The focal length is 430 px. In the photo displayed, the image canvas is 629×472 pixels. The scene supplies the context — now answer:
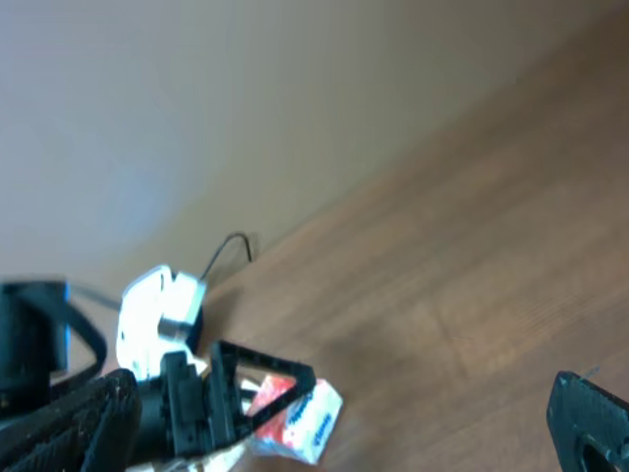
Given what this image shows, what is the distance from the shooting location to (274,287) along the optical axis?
0.553 m

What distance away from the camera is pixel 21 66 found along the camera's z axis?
1.723ft

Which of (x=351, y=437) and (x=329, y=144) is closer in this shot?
(x=351, y=437)

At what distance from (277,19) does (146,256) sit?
0.378 metres

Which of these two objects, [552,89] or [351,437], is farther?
[552,89]

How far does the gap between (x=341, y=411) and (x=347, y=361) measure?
0.047 metres

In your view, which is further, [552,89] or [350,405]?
[552,89]

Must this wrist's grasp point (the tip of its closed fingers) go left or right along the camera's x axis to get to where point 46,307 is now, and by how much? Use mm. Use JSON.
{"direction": "left", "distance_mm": 165}

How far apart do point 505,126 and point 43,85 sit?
22.19 inches

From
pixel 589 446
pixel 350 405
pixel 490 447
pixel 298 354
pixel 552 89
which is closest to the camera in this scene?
pixel 589 446

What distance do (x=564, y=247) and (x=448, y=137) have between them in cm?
29.4

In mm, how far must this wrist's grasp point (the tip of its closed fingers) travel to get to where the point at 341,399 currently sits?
263

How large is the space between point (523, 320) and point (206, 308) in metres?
0.460

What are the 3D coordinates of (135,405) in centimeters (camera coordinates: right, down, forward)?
(-4.0, 3.8, 9.8)

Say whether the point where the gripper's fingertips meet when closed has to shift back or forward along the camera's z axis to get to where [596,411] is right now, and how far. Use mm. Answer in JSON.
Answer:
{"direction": "back", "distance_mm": 21}

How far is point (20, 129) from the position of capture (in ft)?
1.819

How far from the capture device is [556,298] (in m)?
0.285

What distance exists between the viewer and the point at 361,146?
605 millimetres

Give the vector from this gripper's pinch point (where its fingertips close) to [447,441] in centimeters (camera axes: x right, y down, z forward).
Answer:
(7.7, 9.4, 16.5)

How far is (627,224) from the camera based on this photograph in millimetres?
292

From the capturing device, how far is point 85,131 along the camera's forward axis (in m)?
0.563

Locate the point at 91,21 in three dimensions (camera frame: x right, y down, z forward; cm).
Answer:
(-26.0, -25.1, 51.2)

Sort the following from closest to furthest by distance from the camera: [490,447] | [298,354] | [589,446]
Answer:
[589,446] → [490,447] → [298,354]

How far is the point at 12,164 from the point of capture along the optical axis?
0.572m

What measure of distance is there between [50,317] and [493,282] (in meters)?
0.308

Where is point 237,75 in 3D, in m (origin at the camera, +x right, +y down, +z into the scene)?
(-0.097, -0.206, 0.551)

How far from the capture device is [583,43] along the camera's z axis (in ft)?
1.745
